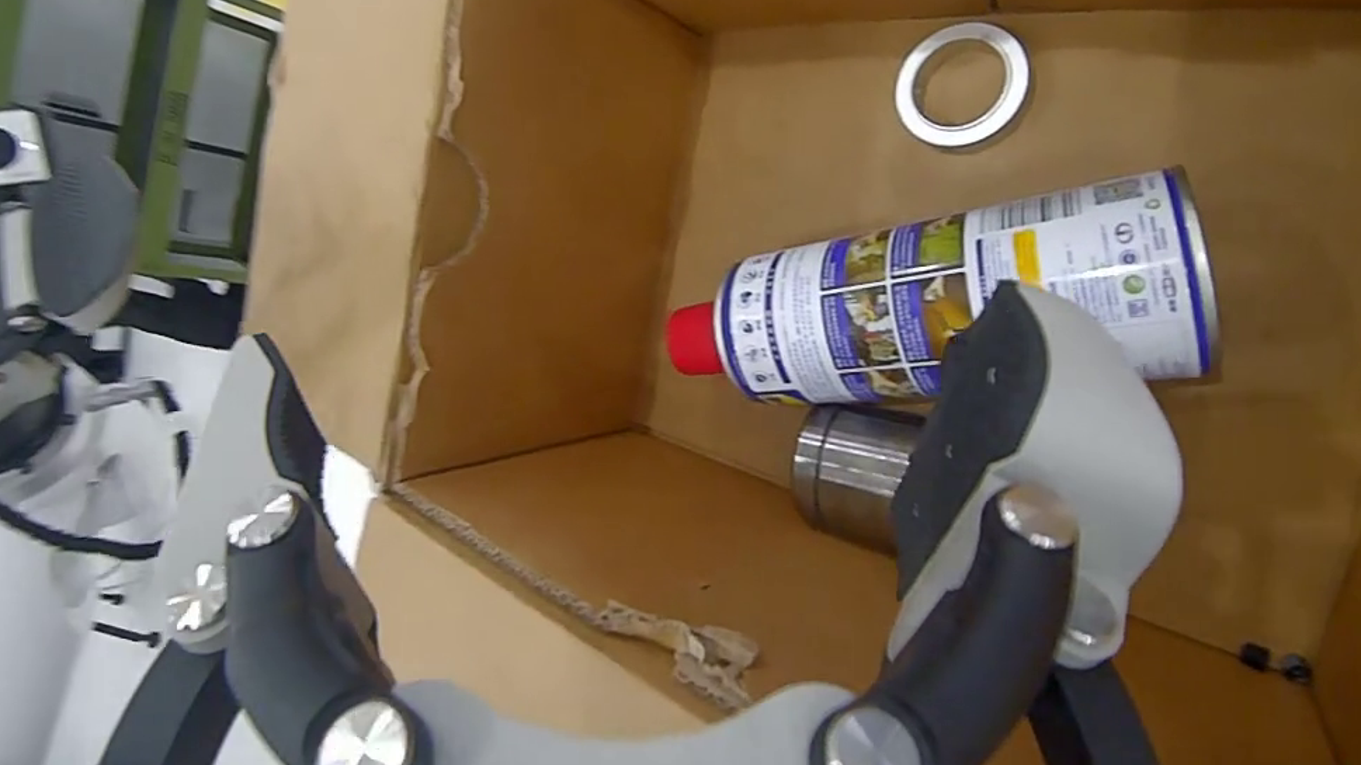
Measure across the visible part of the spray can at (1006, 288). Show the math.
True size ≈ 19.8 cm
Edge pixels: (674, 317), (1210, 271)
Size in pixels = √((1210 − 674)² + (317 − 271)²) = 538 px
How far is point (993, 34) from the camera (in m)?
0.261
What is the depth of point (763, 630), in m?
0.205
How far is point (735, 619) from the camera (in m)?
0.208
